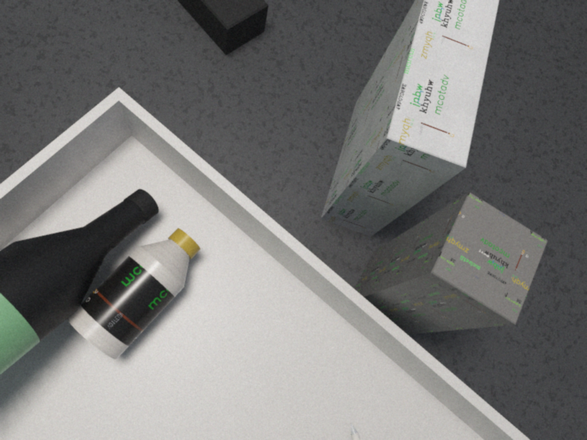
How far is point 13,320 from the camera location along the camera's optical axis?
0.330 metres

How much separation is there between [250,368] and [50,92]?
36.2 cm

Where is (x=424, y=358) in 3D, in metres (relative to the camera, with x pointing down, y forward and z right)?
(0.124, 0.404, 0.116)

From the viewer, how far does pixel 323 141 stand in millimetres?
532

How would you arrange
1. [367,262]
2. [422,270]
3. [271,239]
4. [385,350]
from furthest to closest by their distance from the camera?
[367,262]
[385,350]
[271,239]
[422,270]

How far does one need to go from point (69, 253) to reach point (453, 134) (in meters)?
0.312

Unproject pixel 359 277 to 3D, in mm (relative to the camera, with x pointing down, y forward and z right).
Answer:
(62, 493, 71)

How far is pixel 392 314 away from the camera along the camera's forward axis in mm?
425

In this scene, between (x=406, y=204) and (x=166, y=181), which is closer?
(x=406, y=204)

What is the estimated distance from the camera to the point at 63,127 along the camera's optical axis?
48.2 cm

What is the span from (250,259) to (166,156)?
0.445 feet

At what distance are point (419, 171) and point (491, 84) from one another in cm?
33.4

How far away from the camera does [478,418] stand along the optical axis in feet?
1.381

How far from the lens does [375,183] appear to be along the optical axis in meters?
0.383

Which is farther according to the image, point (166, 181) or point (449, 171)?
point (166, 181)

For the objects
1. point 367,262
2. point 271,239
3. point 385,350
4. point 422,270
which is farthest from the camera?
point 367,262

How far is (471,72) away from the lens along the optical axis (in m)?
0.342

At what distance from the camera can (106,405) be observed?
41.5 cm

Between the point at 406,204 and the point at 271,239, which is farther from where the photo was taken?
the point at 271,239

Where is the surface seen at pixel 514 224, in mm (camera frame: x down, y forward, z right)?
(3, 316, 154)

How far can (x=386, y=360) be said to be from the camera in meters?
0.470

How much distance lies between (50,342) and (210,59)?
0.348 metres

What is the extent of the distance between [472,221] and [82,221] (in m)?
0.364
